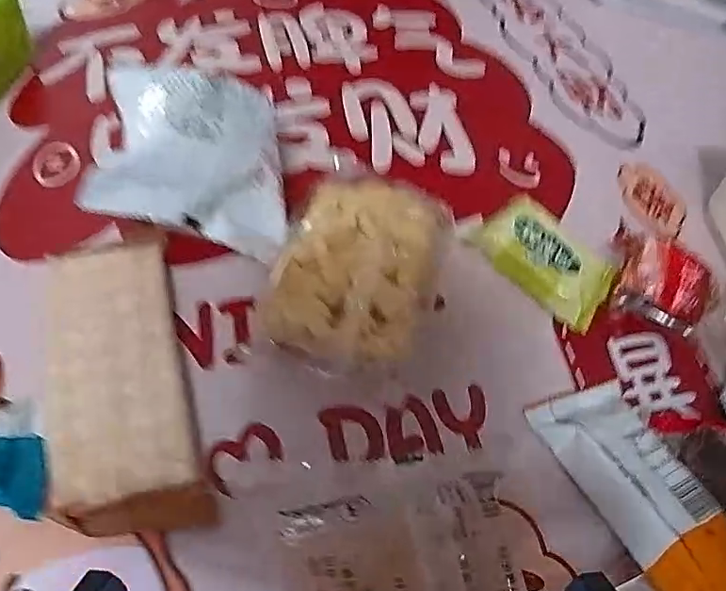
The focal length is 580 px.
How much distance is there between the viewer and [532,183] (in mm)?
318

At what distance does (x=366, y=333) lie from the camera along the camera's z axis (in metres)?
0.22

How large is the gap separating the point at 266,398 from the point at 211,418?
0.077 ft

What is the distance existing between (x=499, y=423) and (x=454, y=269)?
0.255ft

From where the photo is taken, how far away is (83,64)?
0.33 metres

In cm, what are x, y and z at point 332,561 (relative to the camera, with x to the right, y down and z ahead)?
(-0.9, 7.9, 16.1)

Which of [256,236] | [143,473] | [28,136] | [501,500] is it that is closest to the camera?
[143,473]

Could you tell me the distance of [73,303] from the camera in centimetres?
22.0

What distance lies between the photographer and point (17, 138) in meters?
0.29

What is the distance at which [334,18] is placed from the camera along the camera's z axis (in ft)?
1.25

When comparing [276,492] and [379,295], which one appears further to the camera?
[379,295]

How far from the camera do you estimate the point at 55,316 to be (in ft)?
0.71

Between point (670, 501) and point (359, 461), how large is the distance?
4.84 inches

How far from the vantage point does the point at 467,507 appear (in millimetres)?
174

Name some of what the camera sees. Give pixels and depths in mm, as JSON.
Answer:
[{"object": "yellow-green sweet", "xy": [539, 260], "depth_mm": 267}, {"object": "noodle cake", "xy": [355, 279], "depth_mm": 228}, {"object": "red bag", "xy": [669, 278], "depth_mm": 261}, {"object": "tan wafer block", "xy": [121, 387], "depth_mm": 205}, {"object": "silver bag", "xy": [186, 156], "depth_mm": 215}]

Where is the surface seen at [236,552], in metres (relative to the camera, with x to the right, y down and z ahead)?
(-0.046, 0.092, 0.191)

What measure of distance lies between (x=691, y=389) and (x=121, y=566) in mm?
279

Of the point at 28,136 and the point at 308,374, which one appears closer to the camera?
the point at 308,374
